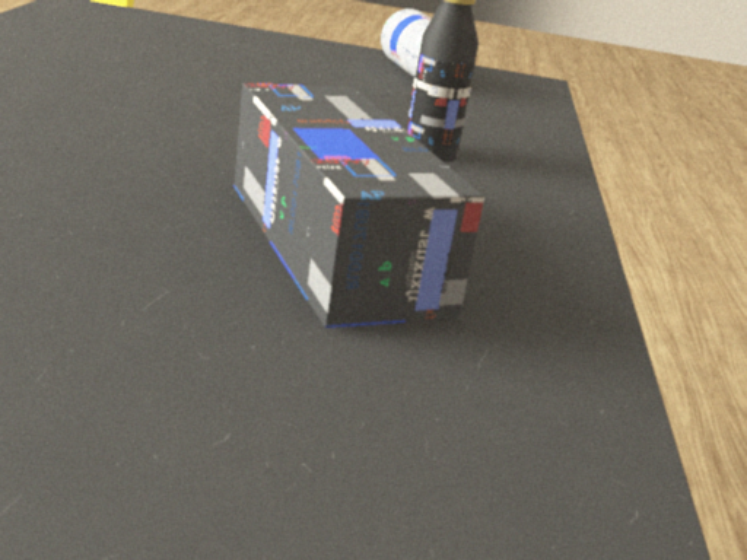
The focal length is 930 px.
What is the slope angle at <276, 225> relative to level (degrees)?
90
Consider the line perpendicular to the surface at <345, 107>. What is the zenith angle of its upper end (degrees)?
0
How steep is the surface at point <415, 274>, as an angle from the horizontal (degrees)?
90
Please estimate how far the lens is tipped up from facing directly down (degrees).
64
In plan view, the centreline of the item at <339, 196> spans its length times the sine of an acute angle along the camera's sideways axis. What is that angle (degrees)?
26
